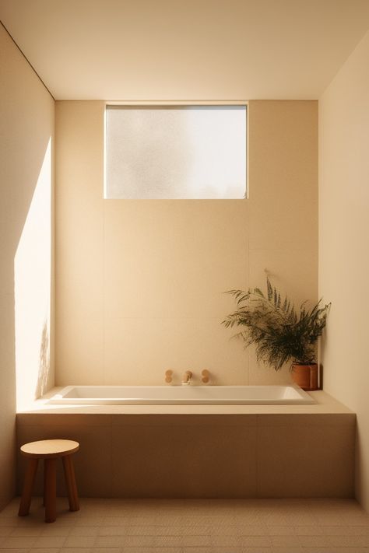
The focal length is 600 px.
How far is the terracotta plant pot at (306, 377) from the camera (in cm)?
425.0
